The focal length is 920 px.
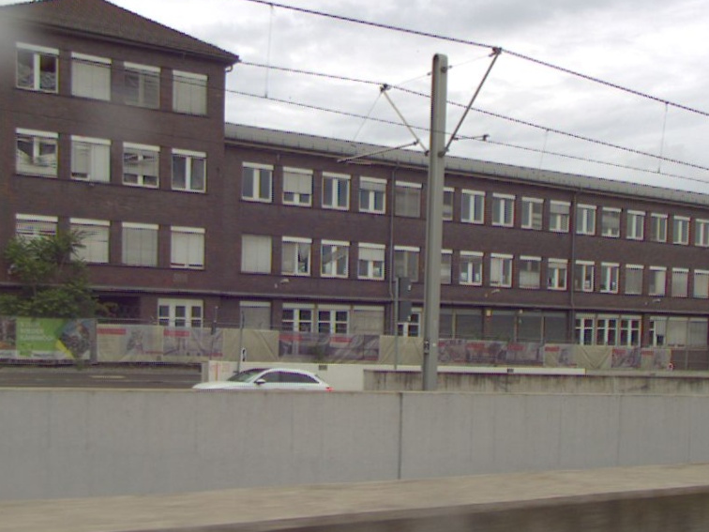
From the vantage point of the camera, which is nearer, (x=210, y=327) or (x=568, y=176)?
(x=210, y=327)

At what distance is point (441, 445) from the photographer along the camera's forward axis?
571 inches

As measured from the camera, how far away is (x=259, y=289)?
5105cm

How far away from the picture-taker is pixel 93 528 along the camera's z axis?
11.1 m

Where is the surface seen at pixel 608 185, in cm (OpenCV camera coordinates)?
(1784, -539, 6848)

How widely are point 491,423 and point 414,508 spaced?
1.95 metres

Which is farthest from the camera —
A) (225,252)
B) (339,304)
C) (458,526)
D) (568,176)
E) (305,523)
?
(568,176)

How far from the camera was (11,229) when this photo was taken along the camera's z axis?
42.6m

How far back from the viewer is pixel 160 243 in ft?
154

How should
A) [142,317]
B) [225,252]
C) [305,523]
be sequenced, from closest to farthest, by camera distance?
1. [305,523]
2. [142,317]
3. [225,252]

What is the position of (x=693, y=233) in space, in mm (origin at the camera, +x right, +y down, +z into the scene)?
(26201, -2265, 75196)

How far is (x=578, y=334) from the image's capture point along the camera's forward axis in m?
67.2

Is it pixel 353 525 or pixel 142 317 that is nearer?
pixel 353 525

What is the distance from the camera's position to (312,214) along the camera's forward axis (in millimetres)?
53816

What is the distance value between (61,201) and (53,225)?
126 centimetres

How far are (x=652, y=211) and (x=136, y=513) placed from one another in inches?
2604

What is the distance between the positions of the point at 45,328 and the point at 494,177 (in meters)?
33.0

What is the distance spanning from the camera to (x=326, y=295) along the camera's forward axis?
54.2 metres

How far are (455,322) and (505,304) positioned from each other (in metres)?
4.60

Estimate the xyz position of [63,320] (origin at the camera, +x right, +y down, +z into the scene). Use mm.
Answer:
(-13176, 2303, 40715)

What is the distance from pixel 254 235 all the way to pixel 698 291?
132ft

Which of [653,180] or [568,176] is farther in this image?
[653,180]

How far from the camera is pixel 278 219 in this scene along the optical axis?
172 feet
